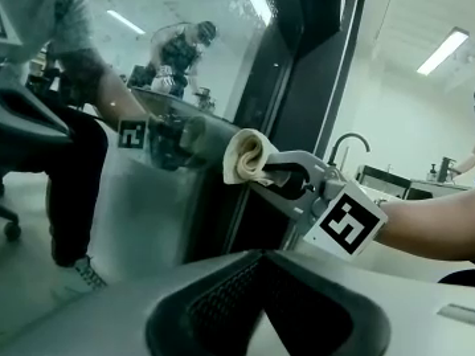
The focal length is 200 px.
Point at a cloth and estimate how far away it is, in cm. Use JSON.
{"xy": [249, 150], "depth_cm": 27.4}
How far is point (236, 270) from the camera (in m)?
0.08
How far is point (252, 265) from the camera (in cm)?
9.3
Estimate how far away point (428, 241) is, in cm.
23.1
